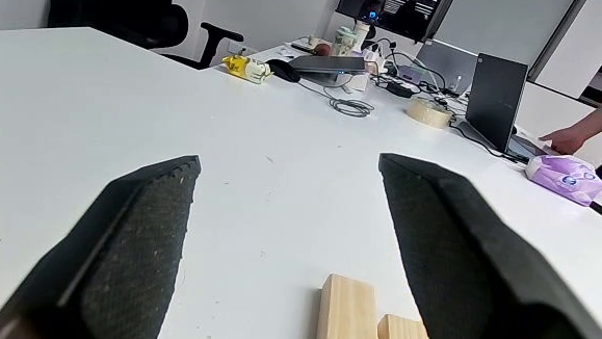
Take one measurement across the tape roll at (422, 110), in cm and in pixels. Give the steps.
Real span ~ 11.2 cm
Opposite edges: (410, 105), (449, 120)
Apparent span = sqrt((449 - 410)**2 + (120 - 105)**2) = 42 px
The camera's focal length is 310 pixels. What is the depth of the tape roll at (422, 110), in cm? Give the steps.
Depth = focal length * real span / apparent span = 310 * 11.2 / 42 = 82.7 cm
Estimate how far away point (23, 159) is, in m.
0.26
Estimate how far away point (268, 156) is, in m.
0.40
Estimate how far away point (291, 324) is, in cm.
20.4
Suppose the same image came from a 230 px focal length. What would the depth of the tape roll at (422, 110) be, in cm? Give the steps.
Depth = focal length * real span / apparent span = 230 * 11.2 / 42 = 61.3 cm
